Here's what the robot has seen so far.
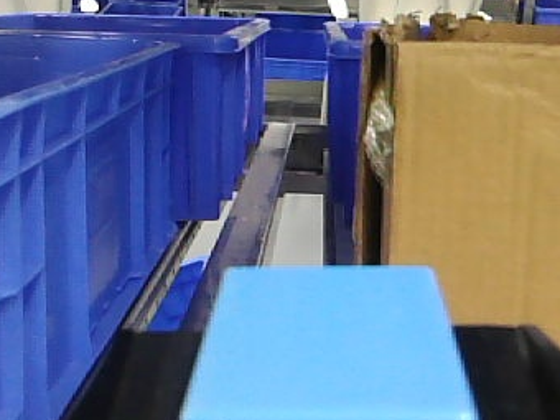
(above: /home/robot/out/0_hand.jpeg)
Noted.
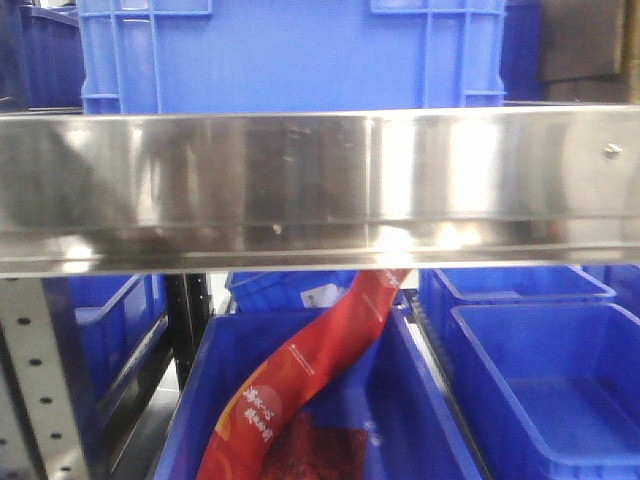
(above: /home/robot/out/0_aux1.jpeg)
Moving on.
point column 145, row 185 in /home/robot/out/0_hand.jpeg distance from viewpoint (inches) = 23.7
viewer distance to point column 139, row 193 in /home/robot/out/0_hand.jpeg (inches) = 22.5
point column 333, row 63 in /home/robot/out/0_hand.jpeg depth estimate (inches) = 27.9
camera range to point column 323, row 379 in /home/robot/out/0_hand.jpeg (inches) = 3.4
